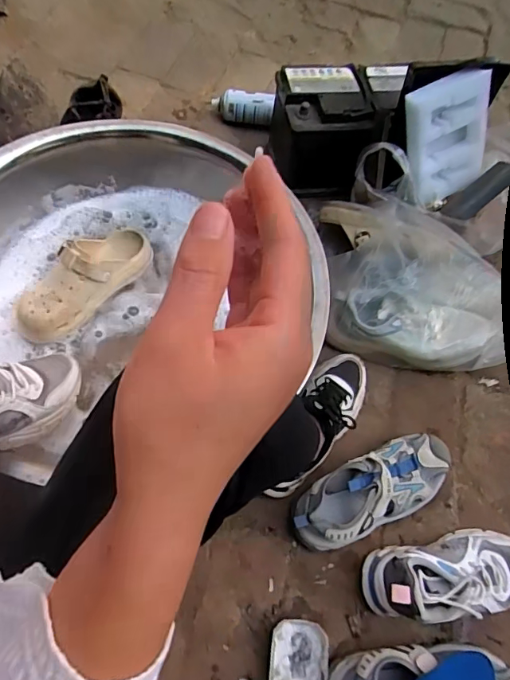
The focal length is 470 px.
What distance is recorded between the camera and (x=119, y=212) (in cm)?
87.0

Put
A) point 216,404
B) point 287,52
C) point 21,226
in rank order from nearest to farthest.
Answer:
1. point 216,404
2. point 21,226
3. point 287,52

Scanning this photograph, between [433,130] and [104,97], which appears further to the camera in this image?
[104,97]

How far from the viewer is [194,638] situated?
2.114ft

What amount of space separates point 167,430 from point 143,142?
30.44 inches

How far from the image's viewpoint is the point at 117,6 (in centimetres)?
117.1

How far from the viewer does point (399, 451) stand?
0.708 meters

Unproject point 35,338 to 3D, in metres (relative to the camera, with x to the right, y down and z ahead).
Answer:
(-0.342, -0.003, 0.732)

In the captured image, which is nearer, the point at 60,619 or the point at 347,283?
the point at 60,619

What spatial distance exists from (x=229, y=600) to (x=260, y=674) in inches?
3.79

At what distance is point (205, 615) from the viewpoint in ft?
2.155

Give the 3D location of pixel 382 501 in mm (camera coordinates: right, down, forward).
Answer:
(175, 222, 647)

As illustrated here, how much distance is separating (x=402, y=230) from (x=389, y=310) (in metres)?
0.137

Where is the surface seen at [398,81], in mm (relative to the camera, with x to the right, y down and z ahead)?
(252, -454, 824)

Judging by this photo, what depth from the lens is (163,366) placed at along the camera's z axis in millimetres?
167

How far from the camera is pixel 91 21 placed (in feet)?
3.795

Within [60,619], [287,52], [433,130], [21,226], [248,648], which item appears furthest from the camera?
[287,52]

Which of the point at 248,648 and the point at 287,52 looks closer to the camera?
the point at 248,648

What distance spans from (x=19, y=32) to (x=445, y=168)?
1.048 meters

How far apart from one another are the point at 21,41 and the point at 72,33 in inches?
5.00

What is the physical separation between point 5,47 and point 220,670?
4.394 ft

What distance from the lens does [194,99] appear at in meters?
1.044

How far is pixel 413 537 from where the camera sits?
0.710 m
